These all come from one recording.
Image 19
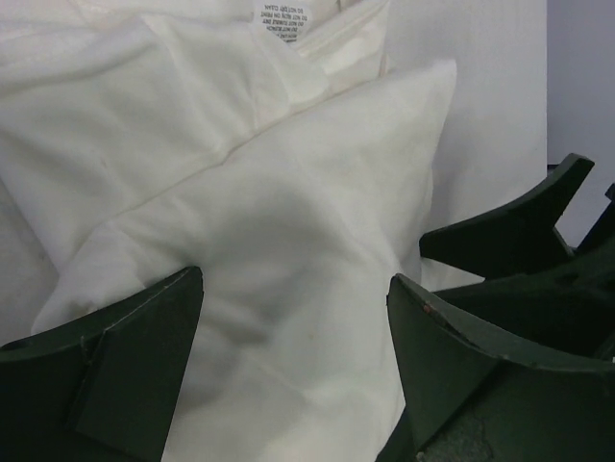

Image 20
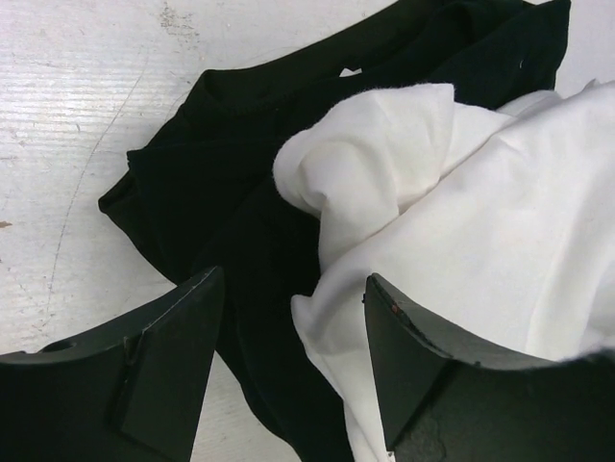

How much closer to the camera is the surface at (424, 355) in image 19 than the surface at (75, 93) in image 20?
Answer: 7.5 centimeters
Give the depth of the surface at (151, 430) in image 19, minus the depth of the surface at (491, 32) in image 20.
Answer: -9.7 centimeters
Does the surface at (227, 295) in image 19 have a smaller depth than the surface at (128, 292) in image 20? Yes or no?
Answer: yes
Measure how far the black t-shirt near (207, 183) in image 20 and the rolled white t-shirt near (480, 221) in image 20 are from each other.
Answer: 13.0 centimeters
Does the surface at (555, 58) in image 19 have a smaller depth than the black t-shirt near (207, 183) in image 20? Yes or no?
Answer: no
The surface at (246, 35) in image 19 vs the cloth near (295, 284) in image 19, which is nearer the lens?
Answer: the surface at (246, 35) in image 19
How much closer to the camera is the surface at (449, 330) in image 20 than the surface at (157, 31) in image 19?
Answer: 4.2 centimeters
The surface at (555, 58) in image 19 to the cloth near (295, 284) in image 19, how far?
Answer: 60.5 centimeters
